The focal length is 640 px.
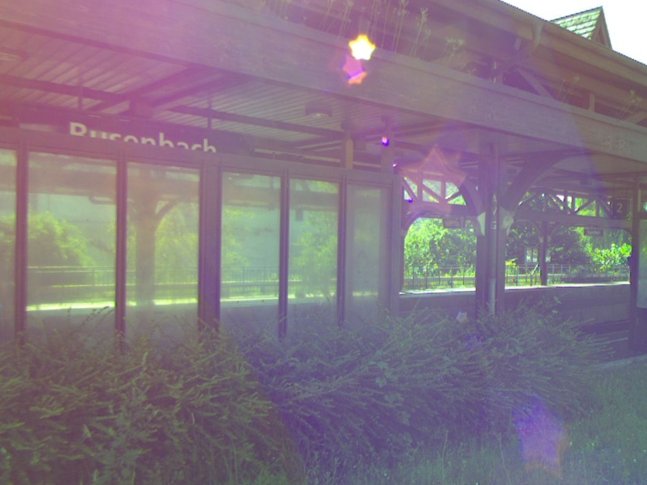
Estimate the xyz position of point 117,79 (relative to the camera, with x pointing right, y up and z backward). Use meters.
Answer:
(-1.60, 1.25, -5.55)

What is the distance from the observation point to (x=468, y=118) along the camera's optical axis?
598 cm

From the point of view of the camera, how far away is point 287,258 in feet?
18.0

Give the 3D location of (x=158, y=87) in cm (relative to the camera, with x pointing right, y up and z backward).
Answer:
(-140, 131, -603)

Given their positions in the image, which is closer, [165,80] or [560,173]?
[165,80]

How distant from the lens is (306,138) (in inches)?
324

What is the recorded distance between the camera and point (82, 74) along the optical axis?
5466 mm

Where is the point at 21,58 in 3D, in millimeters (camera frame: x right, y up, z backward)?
(-2030, 1215, -4892)

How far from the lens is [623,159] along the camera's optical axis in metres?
8.69

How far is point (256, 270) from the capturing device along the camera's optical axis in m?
5.35

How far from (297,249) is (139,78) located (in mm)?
1798

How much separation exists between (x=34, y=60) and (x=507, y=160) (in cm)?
610

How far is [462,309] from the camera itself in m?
5.94

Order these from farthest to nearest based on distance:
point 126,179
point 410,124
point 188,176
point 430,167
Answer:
1. point 430,167
2. point 410,124
3. point 188,176
4. point 126,179

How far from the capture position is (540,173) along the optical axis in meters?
9.70

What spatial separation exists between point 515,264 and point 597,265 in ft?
34.3

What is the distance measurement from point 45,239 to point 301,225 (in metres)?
1.92

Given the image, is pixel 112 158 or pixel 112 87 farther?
pixel 112 87

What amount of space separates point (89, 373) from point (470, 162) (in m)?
6.84

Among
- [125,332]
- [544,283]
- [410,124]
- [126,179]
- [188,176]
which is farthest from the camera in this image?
[544,283]

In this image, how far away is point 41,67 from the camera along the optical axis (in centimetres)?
528

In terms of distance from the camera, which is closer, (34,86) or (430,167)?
(34,86)

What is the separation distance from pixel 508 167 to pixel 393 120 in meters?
4.61
